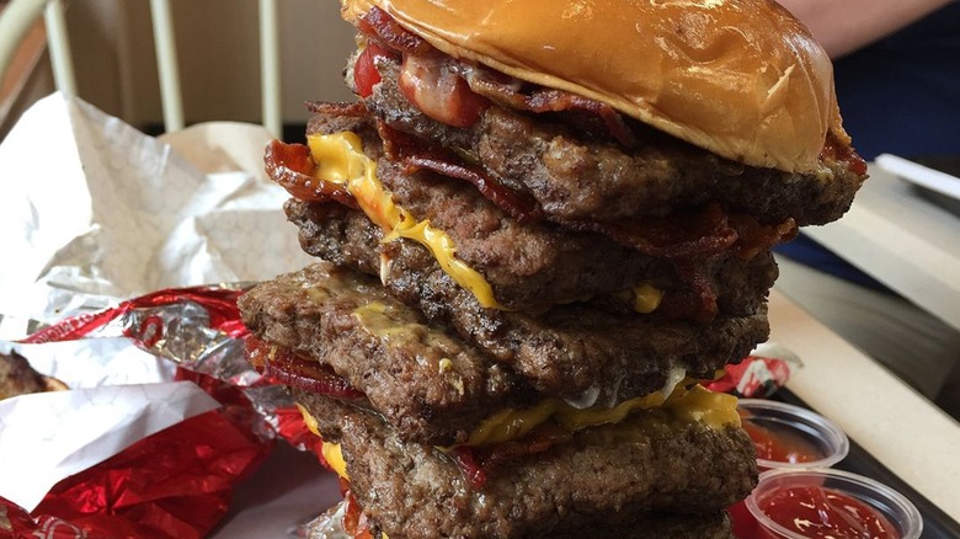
Operator: Give me a length estimate for the charred beef patty near x=617, y=167. I need it in inches.
Robot: 4.7 inches
Operator: Hey, which is nearer the camera, the melted cheese slice near x=596, y=416 or the charred beef patty near x=617, y=167?
Robot: the charred beef patty
Operator: Of the plastic condiment cup near x=795, y=428 and the crispy bacon near x=671, y=233, which has the smaller depth?
Robot: the crispy bacon
